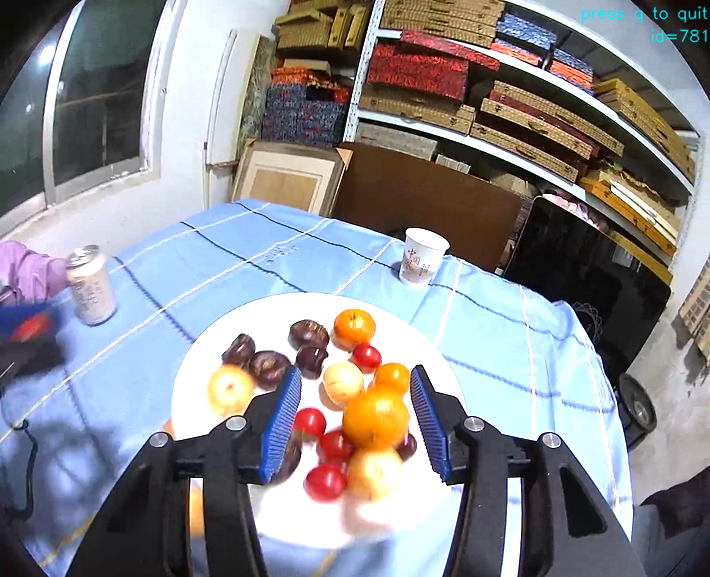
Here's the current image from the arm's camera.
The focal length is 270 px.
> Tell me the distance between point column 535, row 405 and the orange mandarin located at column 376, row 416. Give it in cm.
Approximately 25 cm
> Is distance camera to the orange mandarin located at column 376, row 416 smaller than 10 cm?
Nope
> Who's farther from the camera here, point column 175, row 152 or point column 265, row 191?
Point column 265, row 191
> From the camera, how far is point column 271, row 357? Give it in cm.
Approximately 24 cm
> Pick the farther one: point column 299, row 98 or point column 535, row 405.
Point column 299, row 98
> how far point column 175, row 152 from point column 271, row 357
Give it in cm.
Approximately 136 cm
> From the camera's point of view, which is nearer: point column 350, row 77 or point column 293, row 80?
Point column 293, row 80
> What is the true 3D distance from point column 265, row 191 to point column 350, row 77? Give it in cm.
Approximately 103 cm
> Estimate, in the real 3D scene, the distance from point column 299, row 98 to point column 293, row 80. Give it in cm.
Approximately 14 cm
